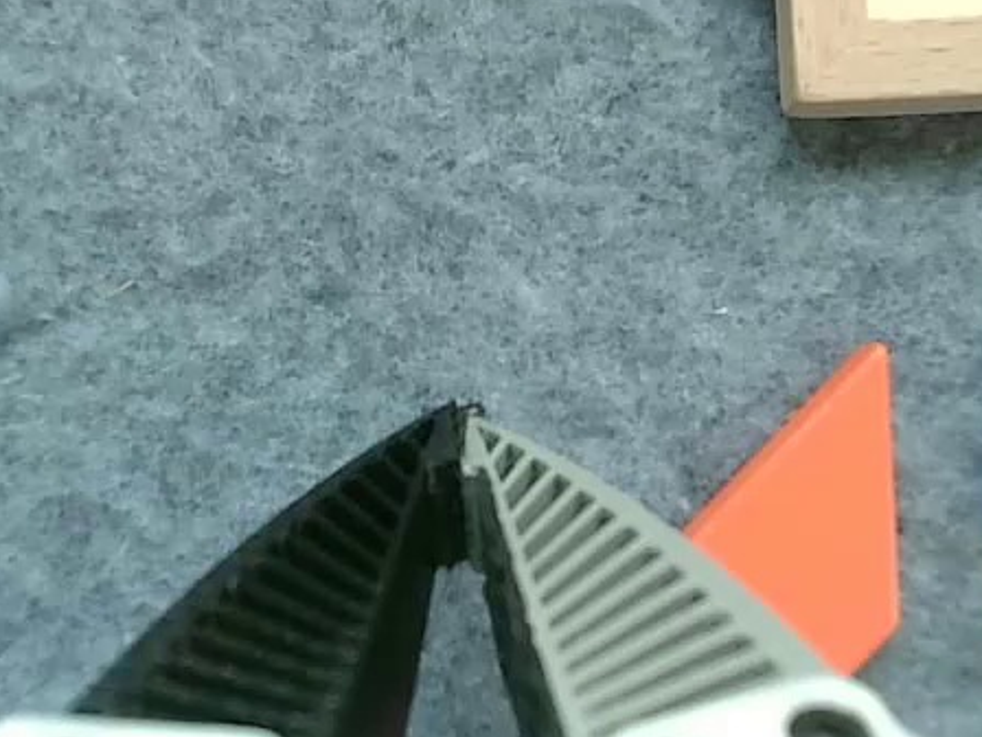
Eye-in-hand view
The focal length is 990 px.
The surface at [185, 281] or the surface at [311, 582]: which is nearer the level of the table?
The surface at [185, 281]
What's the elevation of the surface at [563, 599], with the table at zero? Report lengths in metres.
0.040 meters
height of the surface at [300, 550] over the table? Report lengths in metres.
0.034 meters
